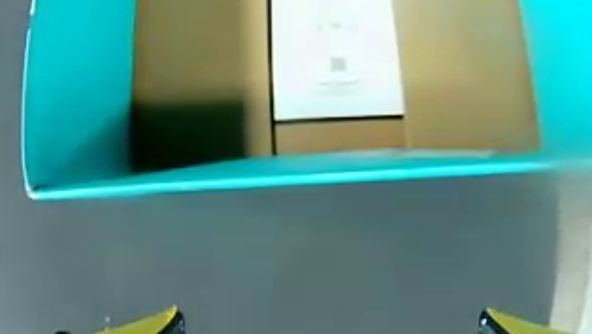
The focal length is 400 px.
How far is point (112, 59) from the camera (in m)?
0.302
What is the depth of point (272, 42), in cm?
34.4
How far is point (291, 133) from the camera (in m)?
0.346
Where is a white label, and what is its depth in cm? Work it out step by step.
Pixel: (334, 42)
Endpoints: (272, 38), (396, 34)
Size in pixels = sqrt((396 - 272)^2 + (38 - 34)^2) = 124 px
Real size: about 11.4 cm
Distance from the camera = focal length * real size / size in pixels = 400 * 11.4 / 124 = 36.8 cm
